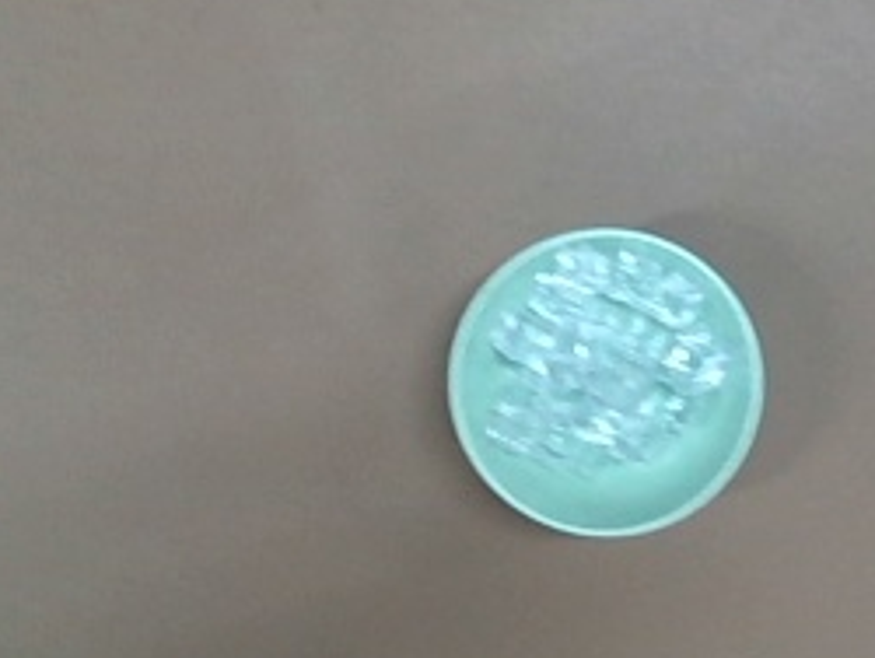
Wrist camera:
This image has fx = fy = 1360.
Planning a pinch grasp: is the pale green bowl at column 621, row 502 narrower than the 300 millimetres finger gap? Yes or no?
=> yes
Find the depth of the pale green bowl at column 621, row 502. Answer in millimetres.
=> approx. 612 millimetres
